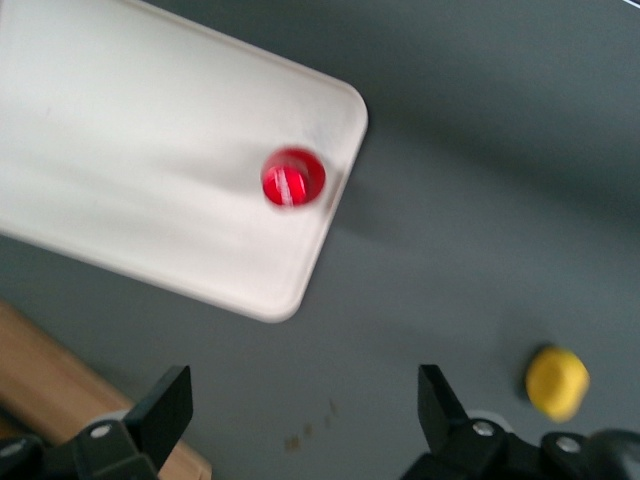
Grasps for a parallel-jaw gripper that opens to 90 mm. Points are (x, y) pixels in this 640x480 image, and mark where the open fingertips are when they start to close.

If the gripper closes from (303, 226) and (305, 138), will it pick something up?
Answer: Yes

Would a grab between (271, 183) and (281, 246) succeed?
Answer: No

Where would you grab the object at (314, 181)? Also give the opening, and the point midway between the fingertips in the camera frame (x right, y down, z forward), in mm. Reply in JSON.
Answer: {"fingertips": [[262, 154], [325, 199]], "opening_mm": 57, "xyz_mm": [-22, -47, 290]}

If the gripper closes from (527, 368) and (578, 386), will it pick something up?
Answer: Yes

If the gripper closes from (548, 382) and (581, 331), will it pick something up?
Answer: No

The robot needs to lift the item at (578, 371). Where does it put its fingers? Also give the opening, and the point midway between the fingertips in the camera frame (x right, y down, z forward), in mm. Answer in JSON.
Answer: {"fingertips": [[538, 347], [590, 367]], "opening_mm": 74, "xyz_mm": [289, 141, 460]}

